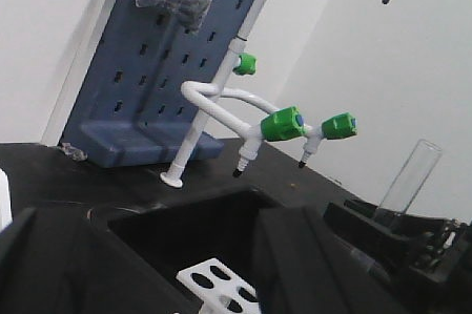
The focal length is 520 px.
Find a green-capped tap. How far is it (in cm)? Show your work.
Pixel: (283, 125)
Opposite edges: (262, 131), (302, 119)
Size in the image = √((302 − 262)² + (131 − 119)²) = 42 px
Actual size ≈ 5.4 cm
Depth = focal length × actual size ÷ size in the image = 520 × 5.4 ÷ 42 = 66.9 cm
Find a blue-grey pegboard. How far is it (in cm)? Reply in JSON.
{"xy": [131, 117], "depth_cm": 95.3}
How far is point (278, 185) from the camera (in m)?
1.187
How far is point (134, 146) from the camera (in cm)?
86.7
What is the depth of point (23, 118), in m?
0.792
